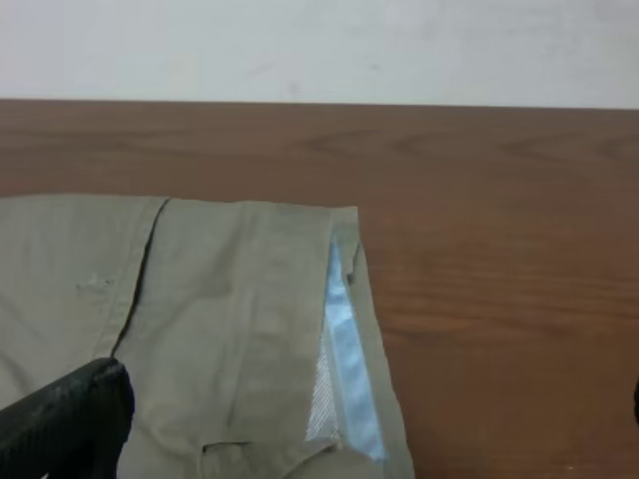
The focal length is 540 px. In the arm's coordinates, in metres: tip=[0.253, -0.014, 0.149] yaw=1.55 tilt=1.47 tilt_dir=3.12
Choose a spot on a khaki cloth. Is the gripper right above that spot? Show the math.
Khaki cloth: pixel (40, 283)
Where the gripper would land: below the picture
Error right in the picture ≈ -0.183 m
Error up in the picture ≈ 0.162 m
Picture right, in the arm's axes = (cos(yaw), sin(yaw)) = (cos(1.55), sin(1.55)) = (0.021, 1.000)
Picture up, in the arm's axes = (-sin(yaw), cos(yaw)) = (-1.000, 0.021)
Move = error right × picture right + error up × picture up = -0.183 × (0.021, 1.000) + 0.162 × (-1.000, 0.021) = (-0.166, -0.180) m
New position = tip + move = (0.253, -0.014) + (-0.166, -0.180) = (0.087, -0.194) m
Distance to move = √((-0.166)² + (-0.180)²) = 0.245 m
Lined up (within 0.02 m)? 0.245 ≥ 0.02, so no
